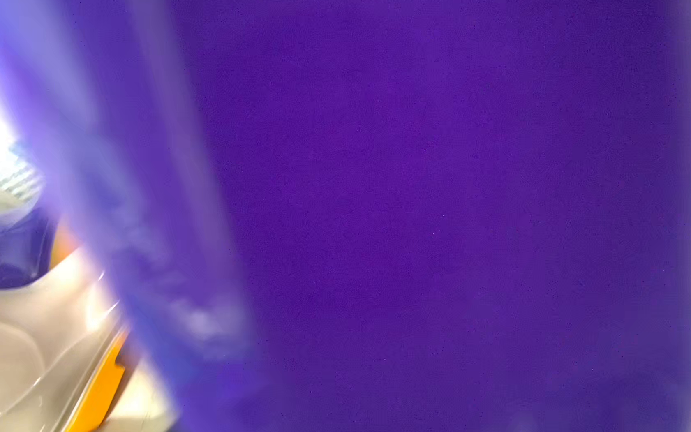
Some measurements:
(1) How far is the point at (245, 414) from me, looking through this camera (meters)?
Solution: 0.086 m.
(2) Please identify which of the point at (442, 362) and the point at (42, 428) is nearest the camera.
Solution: The point at (442, 362).
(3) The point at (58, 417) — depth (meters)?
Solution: 0.272 m.
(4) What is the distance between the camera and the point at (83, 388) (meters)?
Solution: 0.286 m.
